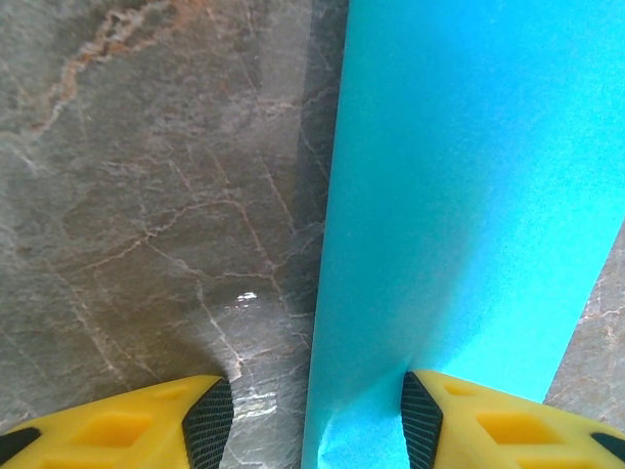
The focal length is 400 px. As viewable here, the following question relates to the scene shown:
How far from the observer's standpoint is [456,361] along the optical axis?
104mm

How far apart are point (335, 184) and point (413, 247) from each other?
22 mm

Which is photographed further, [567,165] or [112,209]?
[567,165]

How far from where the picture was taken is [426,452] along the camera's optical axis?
77mm

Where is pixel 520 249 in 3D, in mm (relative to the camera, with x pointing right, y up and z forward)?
(49, -4, 95)

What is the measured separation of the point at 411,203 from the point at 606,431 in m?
0.049

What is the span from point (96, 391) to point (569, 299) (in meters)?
0.118

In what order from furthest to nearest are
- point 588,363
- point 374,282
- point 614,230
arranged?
point 588,363 > point 614,230 > point 374,282

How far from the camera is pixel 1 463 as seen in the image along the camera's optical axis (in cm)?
5.5

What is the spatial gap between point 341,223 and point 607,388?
0.444 ft

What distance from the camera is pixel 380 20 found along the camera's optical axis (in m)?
0.064

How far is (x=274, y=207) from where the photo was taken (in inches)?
2.95

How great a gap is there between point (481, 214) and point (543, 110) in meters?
0.024

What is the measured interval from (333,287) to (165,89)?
0.155 feet

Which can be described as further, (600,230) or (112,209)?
(600,230)

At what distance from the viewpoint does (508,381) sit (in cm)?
11.6

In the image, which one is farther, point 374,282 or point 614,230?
point 614,230

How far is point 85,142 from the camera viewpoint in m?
0.061

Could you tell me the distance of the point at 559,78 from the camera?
0.079m

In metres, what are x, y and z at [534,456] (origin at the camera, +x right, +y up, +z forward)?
(0.032, -0.032, 0.058)

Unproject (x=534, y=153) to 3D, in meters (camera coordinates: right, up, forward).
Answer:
(0.046, 0.017, 0.084)

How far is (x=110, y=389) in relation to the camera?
81 mm

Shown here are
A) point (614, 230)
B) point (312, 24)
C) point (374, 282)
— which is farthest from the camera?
point (614, 230)
